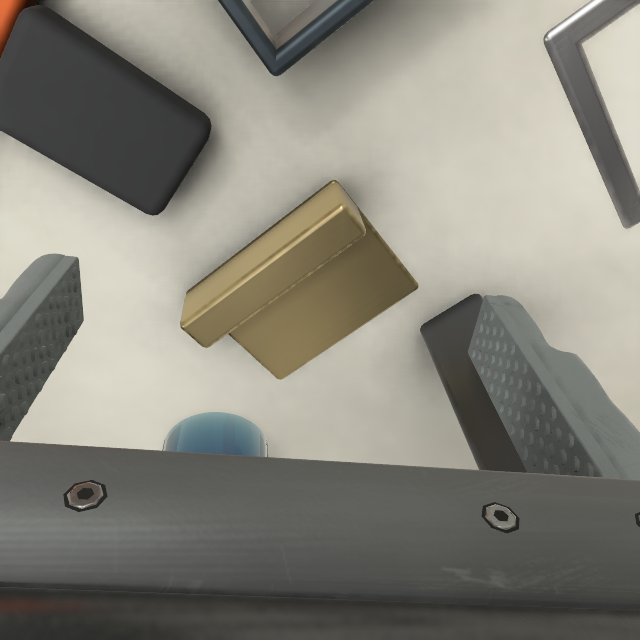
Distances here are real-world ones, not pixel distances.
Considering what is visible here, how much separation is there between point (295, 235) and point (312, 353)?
92mm

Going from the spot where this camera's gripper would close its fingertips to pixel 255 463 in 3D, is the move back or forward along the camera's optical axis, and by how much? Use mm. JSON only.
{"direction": "back", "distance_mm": 88}

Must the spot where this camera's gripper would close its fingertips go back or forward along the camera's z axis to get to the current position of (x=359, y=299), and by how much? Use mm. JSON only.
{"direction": "forward", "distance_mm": 152}

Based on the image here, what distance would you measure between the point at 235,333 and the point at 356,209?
3.88 inches

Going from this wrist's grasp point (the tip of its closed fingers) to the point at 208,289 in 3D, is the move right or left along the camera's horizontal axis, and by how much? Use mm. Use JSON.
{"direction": "left", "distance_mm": 45}

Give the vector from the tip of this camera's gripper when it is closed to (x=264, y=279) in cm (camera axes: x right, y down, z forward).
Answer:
(-1.6, -1.5, 10.5)

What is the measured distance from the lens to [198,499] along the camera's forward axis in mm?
69

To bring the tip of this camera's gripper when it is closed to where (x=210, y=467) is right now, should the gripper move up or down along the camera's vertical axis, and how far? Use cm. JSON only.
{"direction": "down", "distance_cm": 2.2}

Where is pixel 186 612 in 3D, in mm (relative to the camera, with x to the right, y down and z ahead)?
(-13, 28, 56)

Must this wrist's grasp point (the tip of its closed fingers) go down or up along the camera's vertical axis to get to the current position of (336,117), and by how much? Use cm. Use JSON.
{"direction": "up", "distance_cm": 8.8}

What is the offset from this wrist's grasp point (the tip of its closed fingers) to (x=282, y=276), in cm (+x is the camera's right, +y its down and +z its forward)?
(-0.8, -1.7, 10.5)

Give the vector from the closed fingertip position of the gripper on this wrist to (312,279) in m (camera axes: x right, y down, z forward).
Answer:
(0.006, -0.018, 0.142)

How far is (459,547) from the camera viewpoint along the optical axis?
2.67 inches

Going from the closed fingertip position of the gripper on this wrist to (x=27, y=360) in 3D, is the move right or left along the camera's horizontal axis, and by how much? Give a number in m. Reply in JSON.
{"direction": "left", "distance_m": 0.052}

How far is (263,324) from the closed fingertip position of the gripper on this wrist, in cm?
15.6

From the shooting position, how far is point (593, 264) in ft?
1.051

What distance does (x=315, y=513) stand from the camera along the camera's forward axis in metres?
0.070

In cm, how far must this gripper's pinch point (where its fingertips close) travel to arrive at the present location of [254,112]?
13.1

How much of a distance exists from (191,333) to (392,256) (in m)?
0.110

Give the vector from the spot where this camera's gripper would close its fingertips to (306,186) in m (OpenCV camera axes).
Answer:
(0.003, -0.061, 0.116)
